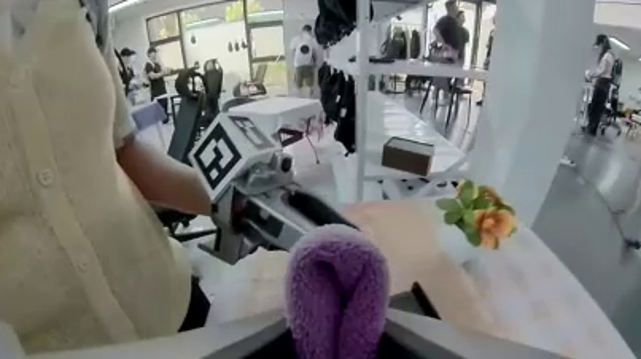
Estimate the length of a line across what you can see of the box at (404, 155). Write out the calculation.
Physical size ≈ 20.5 cm
Opposite edges: (384, 150), (432, 162)
Size in pixels = √((432 - 384)² + (162 - 150)²) = 49 px
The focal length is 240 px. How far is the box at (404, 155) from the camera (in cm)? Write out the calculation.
Depth = focal length × physical size / size in pixels = 240 × 20.5 / 49 = 100.4 cm
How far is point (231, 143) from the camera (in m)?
0.221
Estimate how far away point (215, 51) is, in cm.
404.1
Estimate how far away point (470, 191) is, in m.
0.309
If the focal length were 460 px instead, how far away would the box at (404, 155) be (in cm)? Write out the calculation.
Depth = focal length × physical size / size in pixels = 460 × 20.5 / 49 = 192.4 cm
